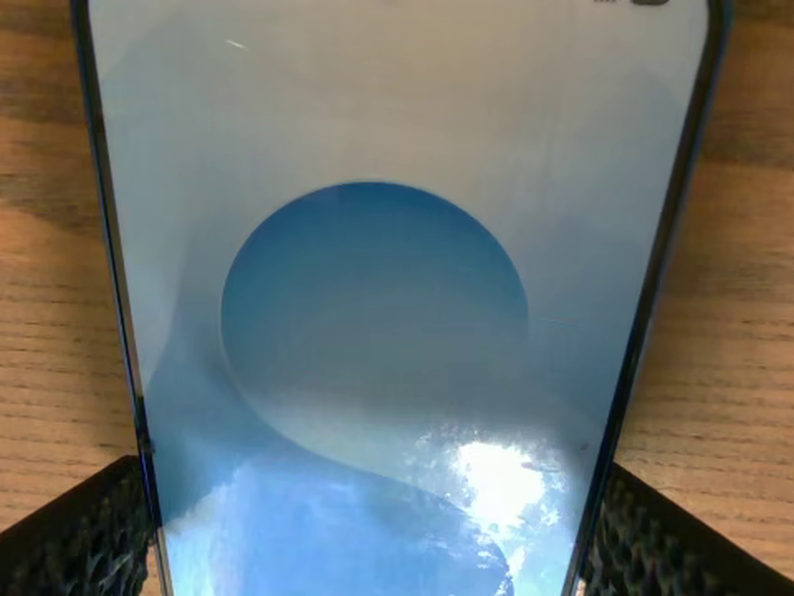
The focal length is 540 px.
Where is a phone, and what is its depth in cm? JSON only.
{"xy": [392, 166], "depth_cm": 7.0}
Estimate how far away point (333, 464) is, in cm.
8.6
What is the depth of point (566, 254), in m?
0.07
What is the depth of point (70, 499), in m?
0.07
